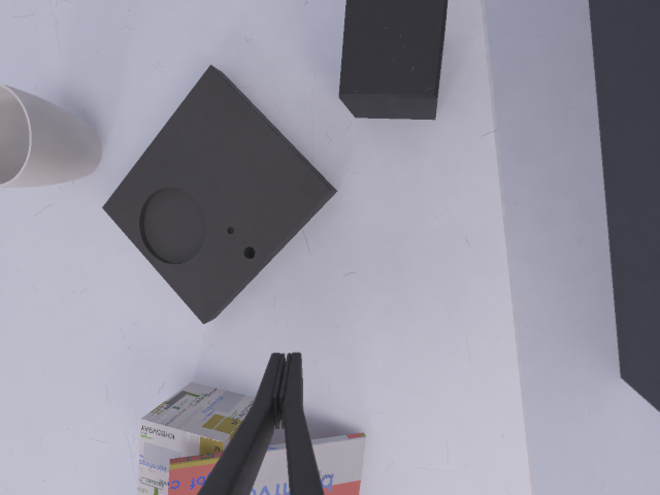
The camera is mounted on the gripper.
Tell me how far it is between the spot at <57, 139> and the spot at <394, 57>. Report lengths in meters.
0.20
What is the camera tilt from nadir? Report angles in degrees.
16
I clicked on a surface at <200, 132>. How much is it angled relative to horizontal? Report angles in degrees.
0
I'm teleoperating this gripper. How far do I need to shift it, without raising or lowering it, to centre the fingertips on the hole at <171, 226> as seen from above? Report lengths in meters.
0.12
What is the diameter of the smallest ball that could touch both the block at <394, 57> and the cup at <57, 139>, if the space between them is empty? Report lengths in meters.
0.17
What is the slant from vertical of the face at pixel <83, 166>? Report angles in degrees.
15
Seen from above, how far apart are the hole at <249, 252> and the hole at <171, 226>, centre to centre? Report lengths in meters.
0.06
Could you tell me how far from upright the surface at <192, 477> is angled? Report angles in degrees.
55
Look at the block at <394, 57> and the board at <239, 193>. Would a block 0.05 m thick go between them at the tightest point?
no
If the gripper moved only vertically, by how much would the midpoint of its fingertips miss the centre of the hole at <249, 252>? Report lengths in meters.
0.06
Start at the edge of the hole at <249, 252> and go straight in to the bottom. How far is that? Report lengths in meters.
0.01
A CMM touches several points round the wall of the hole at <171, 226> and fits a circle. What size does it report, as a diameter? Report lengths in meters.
0.05
